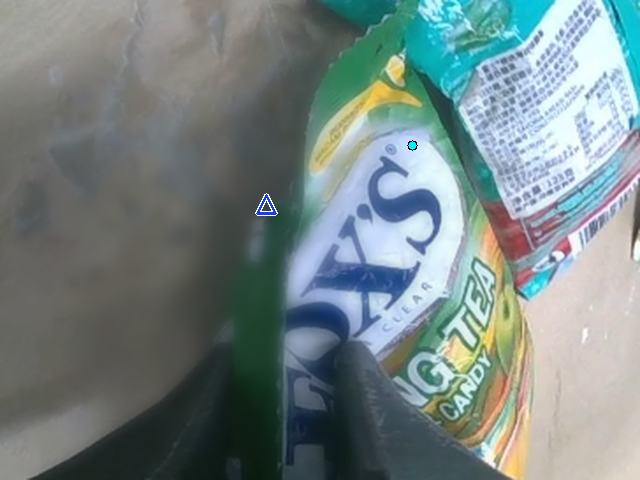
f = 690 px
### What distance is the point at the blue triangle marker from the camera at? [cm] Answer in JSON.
{"estimate_cm": 17.0}

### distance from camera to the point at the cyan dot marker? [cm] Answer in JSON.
{"estimate_cm": 14.9}

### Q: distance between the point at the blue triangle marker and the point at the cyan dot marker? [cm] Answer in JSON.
{"estimate_cm": 4.1}

